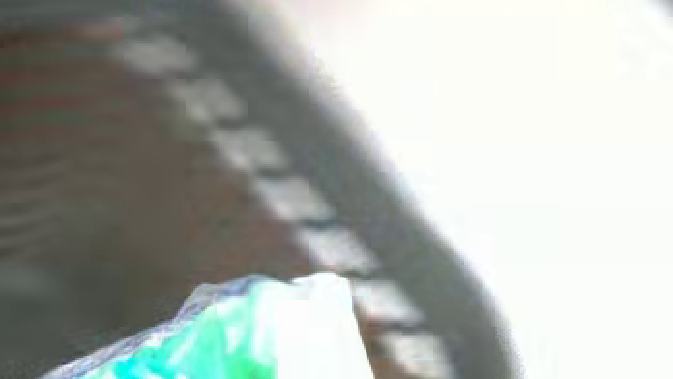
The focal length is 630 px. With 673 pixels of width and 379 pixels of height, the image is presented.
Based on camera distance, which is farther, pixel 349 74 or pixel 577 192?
pixel 349 74

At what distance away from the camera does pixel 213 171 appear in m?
0.381

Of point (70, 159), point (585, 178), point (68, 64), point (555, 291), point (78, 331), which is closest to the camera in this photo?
point (68, 64)

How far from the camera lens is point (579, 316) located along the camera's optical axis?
55.9cm

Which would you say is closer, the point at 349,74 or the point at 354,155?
the point at 354,155

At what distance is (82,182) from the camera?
37.2 centimetres

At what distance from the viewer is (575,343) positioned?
1.872 feet

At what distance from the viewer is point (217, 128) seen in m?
0.369

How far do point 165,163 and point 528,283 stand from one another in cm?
35.1

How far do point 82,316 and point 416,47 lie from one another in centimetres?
34.1

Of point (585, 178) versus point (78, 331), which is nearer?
point (78, 331)

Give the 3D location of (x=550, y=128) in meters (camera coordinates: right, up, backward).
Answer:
(0.170, 0.048, -0.514)

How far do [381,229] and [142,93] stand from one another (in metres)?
0.150

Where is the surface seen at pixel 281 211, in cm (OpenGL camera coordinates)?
(-3.3, -1.4, -37.0)

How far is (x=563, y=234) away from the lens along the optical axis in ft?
1.774

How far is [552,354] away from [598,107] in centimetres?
23.8

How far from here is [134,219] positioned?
1.362 feet

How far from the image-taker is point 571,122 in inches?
19.84

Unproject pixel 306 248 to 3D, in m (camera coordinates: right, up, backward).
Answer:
(-0.018, -0.035, -0.372)

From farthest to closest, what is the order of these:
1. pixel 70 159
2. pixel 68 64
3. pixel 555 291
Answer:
pixel 555 291 → pixel 70 159 → pixel 68 64

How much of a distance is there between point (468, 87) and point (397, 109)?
0.068m

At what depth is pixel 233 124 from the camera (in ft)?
1.194

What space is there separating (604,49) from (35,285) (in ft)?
1.409
